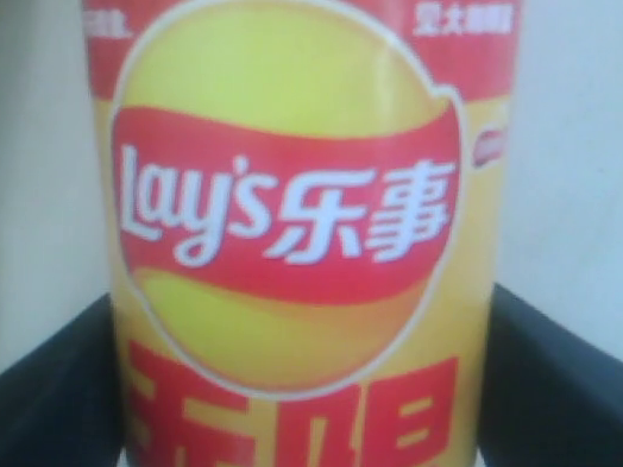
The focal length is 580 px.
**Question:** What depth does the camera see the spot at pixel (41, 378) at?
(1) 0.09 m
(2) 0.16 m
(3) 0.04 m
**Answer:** 1

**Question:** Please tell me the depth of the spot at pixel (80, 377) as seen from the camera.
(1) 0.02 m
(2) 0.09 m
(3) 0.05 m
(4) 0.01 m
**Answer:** 2

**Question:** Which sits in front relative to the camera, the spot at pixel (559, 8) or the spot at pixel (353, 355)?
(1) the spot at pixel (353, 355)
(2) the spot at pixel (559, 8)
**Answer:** 1

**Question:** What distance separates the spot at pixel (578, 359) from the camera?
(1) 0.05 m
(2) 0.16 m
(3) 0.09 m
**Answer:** 3

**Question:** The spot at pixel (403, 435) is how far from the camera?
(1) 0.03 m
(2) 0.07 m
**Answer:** 2

